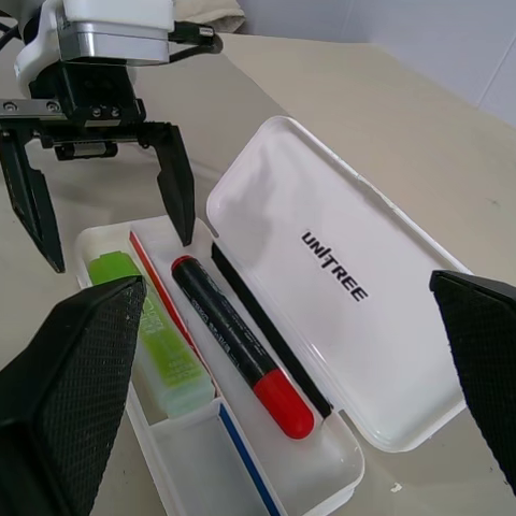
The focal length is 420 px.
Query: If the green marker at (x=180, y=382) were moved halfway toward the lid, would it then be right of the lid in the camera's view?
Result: no
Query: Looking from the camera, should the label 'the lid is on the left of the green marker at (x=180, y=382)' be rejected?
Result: yes
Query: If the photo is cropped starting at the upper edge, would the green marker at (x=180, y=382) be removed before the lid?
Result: no
